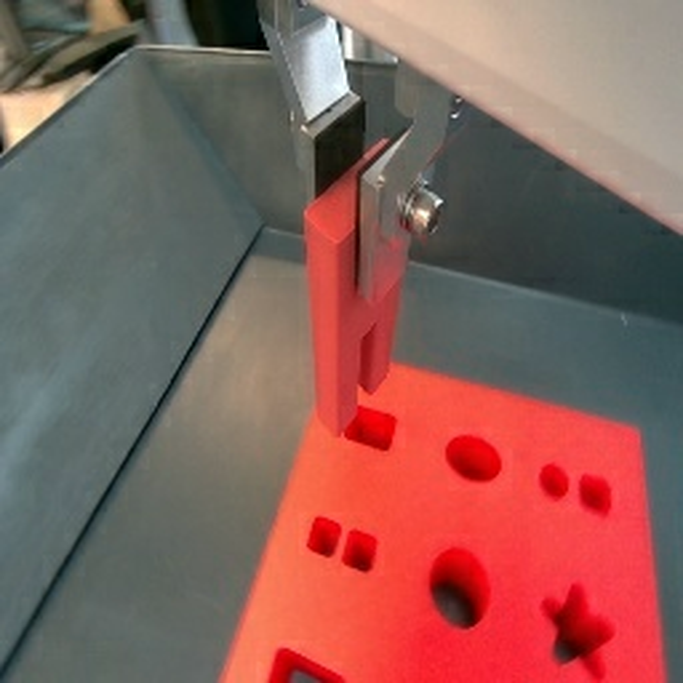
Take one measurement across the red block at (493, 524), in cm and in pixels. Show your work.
Real size ≈ 23.6 cm
Edges: (276, 524), (646, 524)
Size in the image = 646 − 276 = 370 px
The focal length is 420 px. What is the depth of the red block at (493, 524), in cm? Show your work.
Distance from the camera = focal length × real size / size in the image = 420 × 23.6 / 370 = 26.8 cm
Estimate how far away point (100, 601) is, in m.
0.313
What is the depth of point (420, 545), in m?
0.265
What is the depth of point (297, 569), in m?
0.265
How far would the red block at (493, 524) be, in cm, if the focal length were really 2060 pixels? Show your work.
Distance from the camera = focal length × real size / size in the image = 2060 × 23.6 / 370 = 131.4 cm
